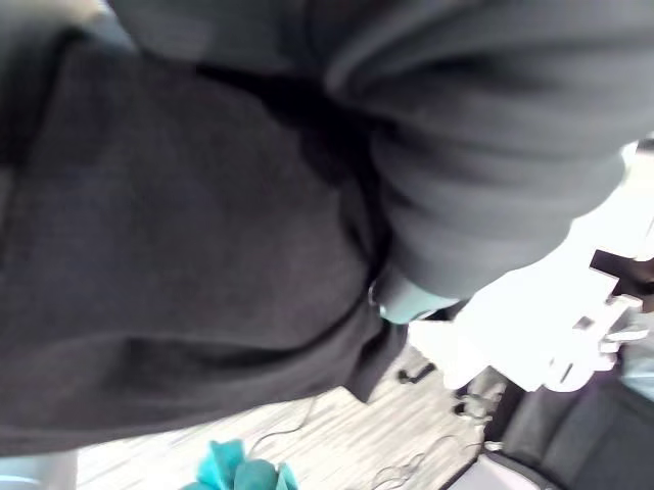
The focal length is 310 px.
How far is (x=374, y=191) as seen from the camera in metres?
0.076

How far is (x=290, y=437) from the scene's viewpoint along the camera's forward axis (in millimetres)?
1177

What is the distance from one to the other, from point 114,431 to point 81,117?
2.46 inches

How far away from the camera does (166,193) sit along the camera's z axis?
58mm

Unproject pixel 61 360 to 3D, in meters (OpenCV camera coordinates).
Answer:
(-0.047, 0.018, 0.052)

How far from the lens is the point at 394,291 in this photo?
0.073 meters

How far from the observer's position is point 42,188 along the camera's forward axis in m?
0.051

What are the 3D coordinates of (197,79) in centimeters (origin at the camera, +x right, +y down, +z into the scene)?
(-2.7, -3.5, 6.1)

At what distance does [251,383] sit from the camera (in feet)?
0.228

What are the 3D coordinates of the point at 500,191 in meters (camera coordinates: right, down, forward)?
(0.025, -0.010, 0.047)

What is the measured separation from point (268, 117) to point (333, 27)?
25 millimetres

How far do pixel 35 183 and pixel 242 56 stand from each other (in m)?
0.042

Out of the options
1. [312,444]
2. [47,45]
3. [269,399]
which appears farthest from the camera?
[312,444]

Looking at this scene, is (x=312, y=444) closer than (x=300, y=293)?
No

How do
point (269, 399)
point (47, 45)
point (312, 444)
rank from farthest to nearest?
point (312, 444) → point (269, 399) → point (47, 45)

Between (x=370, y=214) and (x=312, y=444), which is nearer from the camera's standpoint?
(x=370, y=214)

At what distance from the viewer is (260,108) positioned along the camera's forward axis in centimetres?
6.4

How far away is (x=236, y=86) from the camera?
0.206 ft

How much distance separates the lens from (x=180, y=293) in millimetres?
57

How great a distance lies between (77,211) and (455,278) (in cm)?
7.1

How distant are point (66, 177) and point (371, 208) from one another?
0.060 metres

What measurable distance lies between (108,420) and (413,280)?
0.226 feet

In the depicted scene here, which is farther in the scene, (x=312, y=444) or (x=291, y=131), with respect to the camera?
(x=312, y=444)
